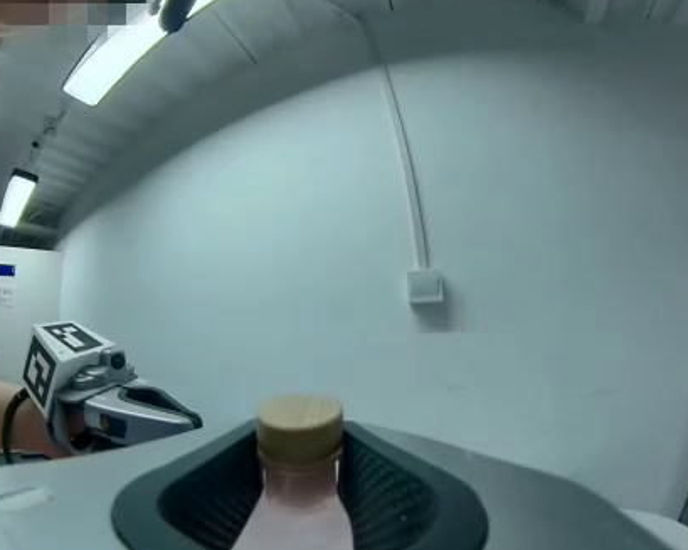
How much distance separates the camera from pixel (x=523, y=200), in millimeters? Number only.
655

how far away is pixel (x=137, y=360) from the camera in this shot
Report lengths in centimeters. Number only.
101.4

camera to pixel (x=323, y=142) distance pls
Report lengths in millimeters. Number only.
874

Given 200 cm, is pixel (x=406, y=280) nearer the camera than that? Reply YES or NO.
YES

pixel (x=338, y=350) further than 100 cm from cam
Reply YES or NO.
NO

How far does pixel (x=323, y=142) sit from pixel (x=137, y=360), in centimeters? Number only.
137.3

